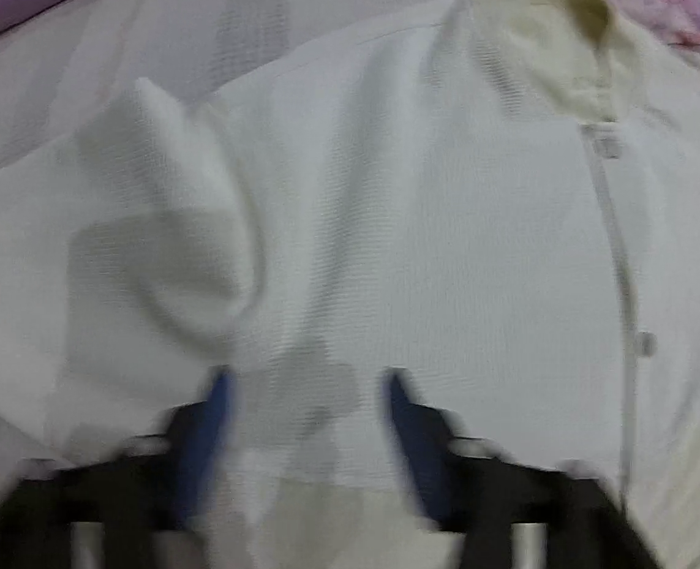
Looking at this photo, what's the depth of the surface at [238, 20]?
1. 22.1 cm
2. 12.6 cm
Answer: 1
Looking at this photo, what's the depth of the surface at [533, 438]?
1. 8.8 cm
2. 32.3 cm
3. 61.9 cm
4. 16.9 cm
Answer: 4
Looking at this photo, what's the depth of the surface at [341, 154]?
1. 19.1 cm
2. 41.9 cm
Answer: 1
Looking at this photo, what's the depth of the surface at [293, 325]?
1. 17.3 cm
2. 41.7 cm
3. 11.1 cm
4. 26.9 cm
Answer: 1
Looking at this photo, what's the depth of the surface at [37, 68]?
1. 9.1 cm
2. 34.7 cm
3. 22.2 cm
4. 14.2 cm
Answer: 3
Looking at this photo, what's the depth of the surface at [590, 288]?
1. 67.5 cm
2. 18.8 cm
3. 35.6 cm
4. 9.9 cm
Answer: 2
